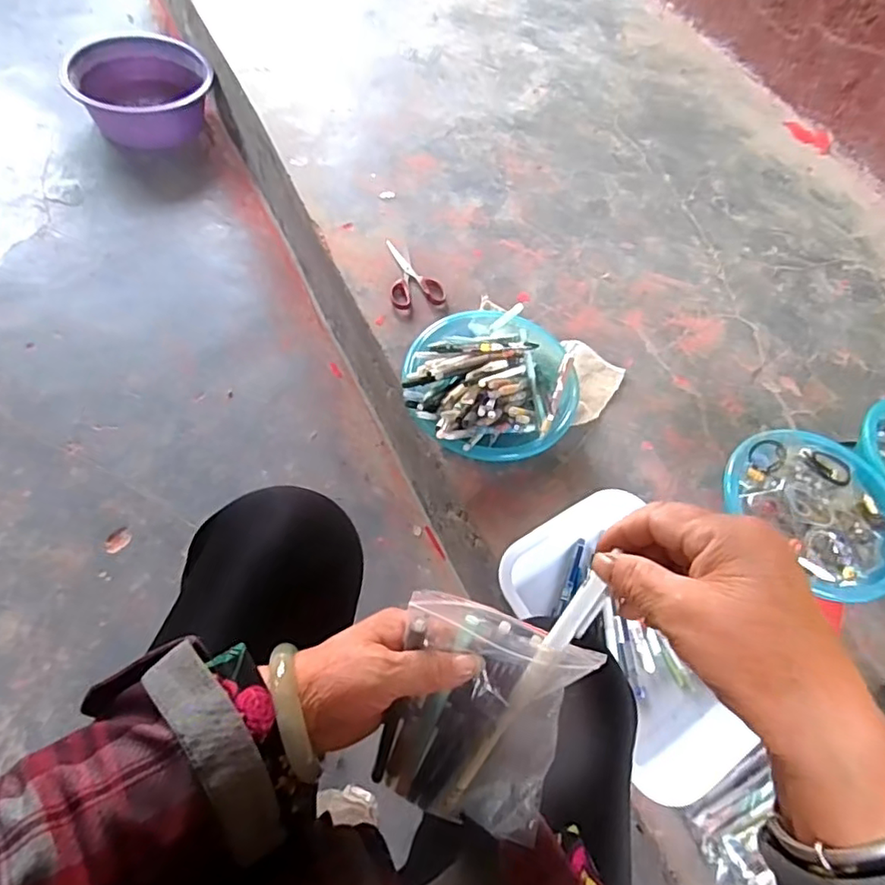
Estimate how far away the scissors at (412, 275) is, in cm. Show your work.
Edges: (396, 246), (396, 310)
Real size across the line of sight ≈ 10.1 cm
Size in pixels = 310 - 246 = 64 px
Focal length ≈ 590 px
Depth = focal length * real size / size in pixels = 590 * 10.1 / 64 = 93.1 cm
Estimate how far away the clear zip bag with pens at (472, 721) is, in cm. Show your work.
Edges: (513, 616), (432, 815)
Real size across the line of sight ≈ 13.2 cm
Size in pixels = sqrt((513 - 432)^2 + (815 - 616)^2) = 215 px
Depth = focal length * real size / size in pixels = 590 * 13.2 / 215 = 36.2 cm
